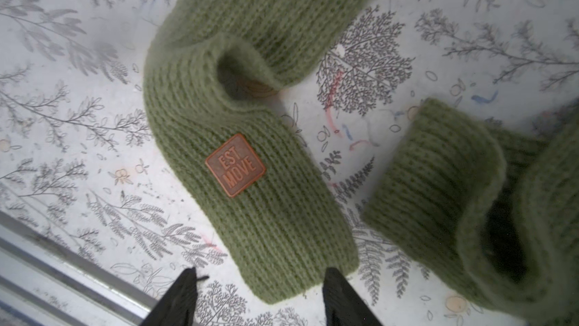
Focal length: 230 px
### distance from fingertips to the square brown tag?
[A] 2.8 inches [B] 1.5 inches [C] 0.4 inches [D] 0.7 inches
[A]

